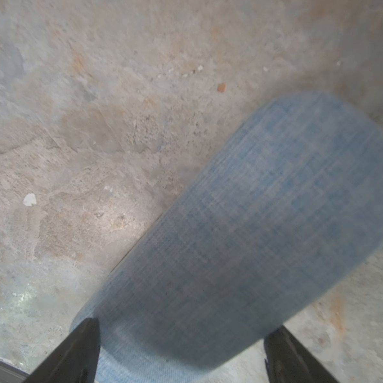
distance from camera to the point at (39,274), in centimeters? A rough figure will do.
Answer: Approx. 14 cm
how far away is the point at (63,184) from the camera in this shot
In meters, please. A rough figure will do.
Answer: Approx. 0.12 m
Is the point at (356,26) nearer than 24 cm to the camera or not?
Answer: Yes
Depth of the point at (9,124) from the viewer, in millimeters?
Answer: Approx. 121 mm
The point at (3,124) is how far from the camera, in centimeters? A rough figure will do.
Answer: Approx. 12 cm
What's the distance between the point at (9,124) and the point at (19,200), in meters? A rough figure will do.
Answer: Approx. 0.04 m
